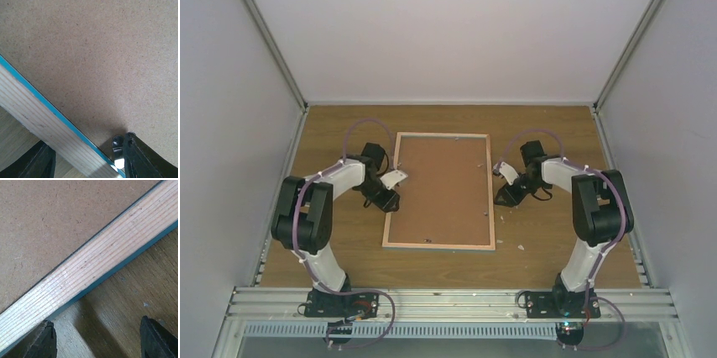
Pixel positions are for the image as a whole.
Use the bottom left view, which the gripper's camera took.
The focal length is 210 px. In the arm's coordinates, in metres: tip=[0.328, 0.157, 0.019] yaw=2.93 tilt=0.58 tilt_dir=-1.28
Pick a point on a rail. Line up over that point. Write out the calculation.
Rail: at (102, 258)
Going straight down, the gripper lands at: (103, 326)
Gap right in the image ≈ 0.002 m
Gap up in the image ≈ 0.033 m
Image right, in the arm's axes = (cos(yaw), sin(yaw)) = (cos(2.93), sin(2.93)) = (-0.978, 0.210)
Image up, in the arm's axes = (-sin(yaw), cos(yaw)) = (-0.210, -0.978)
Move = gap right · image right + gap up · image up = 0.002 · (-0.978, 0.210) + 0.033 · (-0.210, -0.978) = (-0.009, -0.032) m
Target = tip + move = (0.328, 0.157) + (-0.009, -0.032) = (0.319, 0.125) m
Distance to move = √((-0.009)² + (-0.032)²) = 0.033 m
Lined up before the move (within 0.02 m)? 0.033 ≥ 0.02, so no
